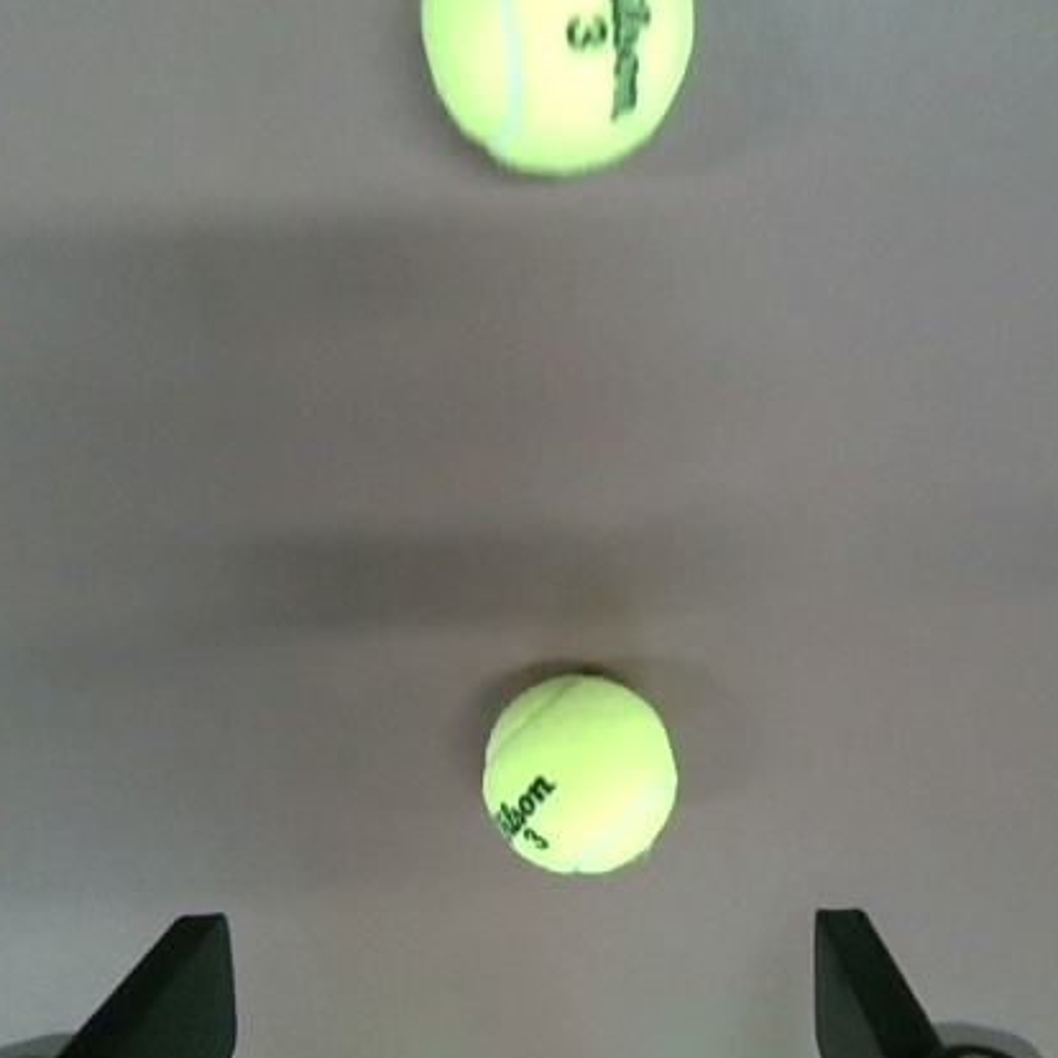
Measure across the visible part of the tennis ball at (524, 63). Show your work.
True size ≈ 6.2 cm
Endpoints: (430, 63), (686, 63)
Apparent size = 686 − 430 = 256 px
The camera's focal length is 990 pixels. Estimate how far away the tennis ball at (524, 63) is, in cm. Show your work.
Distance from the camera = focal length × true size / apparent size = 990 × 6.2 / 256 = 24.0 cm
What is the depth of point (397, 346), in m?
0.311
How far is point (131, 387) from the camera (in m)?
0.316
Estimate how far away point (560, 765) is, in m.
0.321
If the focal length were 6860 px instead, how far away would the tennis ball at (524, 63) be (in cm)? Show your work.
Distance from the camera = focal length × true size / apparent size = 6860 × 6.2 / 256 = 166.1 cm
